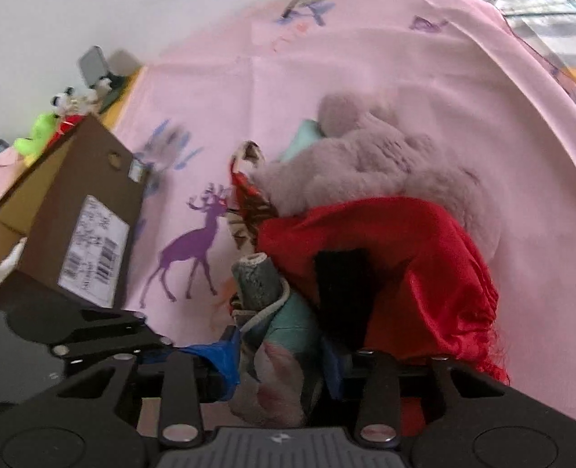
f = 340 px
The estimated depth of the red fabric at pixel [411, 266] from the camera is 0.12 m.
Measured from the camera, the open cardboard box at pixel [72, 230] is 0.25 m away.
The range from the camera to pixel [309, 323] is 0.15 m.
